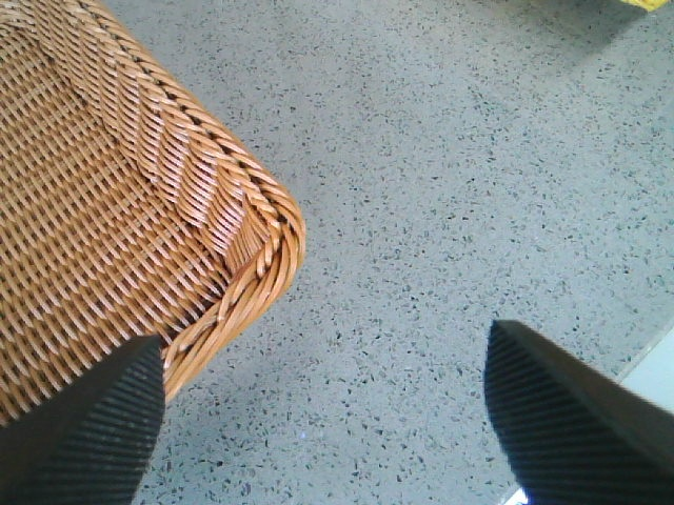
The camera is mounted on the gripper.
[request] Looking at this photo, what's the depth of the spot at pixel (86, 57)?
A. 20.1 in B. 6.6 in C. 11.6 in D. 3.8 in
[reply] C
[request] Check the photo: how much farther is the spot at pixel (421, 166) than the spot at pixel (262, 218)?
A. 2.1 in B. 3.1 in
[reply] B
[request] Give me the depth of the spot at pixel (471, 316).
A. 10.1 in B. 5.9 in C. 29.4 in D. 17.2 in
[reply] A
